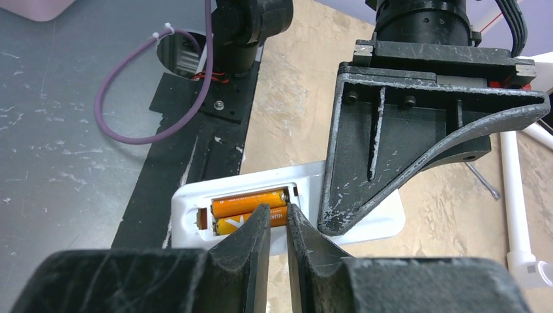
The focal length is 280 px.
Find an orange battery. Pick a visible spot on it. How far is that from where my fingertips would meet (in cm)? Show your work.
Where the fingertips would meet: pixel (278, 210), depth ≈ 14.8 cm
Orange battery: pixel (231, 207), depth ≈ 15.9 cm
Ahead = object depth - fingertip depth = 15.9 - 14.8 = 1.1 cm
Right of the fingertips ≈ -2.6 cm
Down from the fingertips ≈ 0.0 cm
Total distance = √(ahead² + right² + down²) = √(1.1² + (-2.6)² + 0.0²) = 2.8 cm
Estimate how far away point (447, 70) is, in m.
0.148
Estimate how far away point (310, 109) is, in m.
0.443
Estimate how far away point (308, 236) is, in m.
0.095
